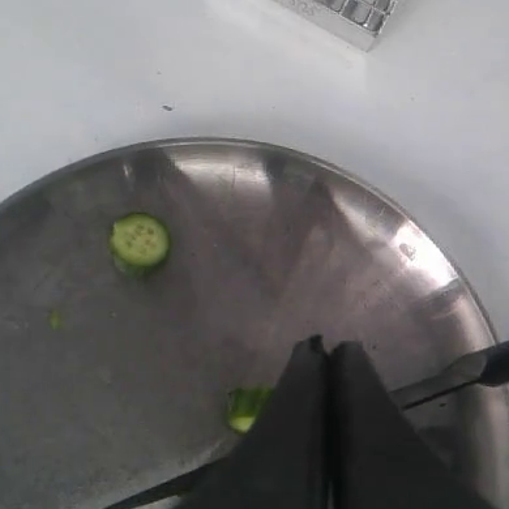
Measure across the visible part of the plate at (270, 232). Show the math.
Physical span ≈ 13.8 cm
Edges: (54, 173), (210, 461)
Apparent span = √((210 - 54)² + (461 - 173)²) = 328 px
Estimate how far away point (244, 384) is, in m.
0.279
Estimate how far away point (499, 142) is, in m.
0.378
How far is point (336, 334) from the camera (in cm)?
30.0
